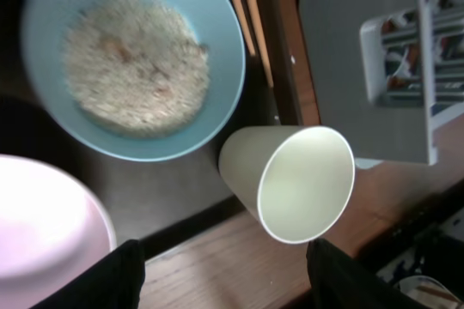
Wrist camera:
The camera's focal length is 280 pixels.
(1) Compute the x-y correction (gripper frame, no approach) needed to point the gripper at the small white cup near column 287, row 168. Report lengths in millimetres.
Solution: Right: 52 mm, down: 37 mm.
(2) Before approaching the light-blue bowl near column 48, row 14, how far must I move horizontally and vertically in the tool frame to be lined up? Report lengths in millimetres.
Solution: Left: 107 mm, up: 75 mm.
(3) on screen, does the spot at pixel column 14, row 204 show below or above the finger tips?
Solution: Above.
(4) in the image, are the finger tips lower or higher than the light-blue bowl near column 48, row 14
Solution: Lower.
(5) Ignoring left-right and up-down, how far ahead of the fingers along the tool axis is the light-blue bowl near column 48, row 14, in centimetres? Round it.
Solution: About 12 cm.
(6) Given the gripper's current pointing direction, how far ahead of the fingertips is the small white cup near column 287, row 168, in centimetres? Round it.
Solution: About 13 cm.
